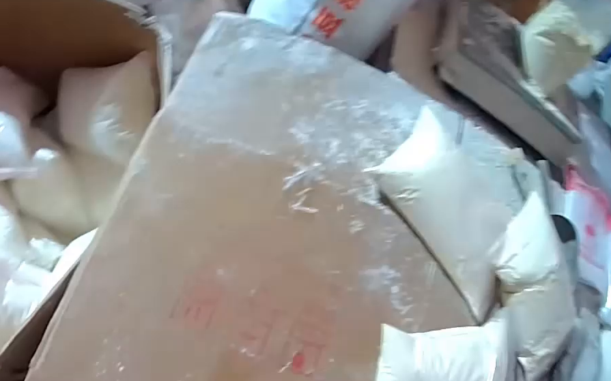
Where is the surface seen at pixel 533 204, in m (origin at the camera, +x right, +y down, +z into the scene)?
(0.406, 0.007, 0.659)

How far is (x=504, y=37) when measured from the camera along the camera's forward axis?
767 millimetres

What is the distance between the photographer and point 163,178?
0.54 m

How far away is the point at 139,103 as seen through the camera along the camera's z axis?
769mm

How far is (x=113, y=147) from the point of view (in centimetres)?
84.4

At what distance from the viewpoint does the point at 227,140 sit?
1.940 ft

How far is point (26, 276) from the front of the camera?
654 millimetres

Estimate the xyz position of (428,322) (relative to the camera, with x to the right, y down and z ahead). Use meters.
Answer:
(0.190, 0.183, 0.584)

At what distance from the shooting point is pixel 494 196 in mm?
659

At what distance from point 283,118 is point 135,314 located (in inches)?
13.94

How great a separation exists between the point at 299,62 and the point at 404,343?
0.46m

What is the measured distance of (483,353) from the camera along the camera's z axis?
53.5 centimetres

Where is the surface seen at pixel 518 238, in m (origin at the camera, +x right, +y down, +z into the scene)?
(0.349, 0.060, 0.614)

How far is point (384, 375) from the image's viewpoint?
0.48m

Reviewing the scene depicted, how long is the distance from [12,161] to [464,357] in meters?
0.86
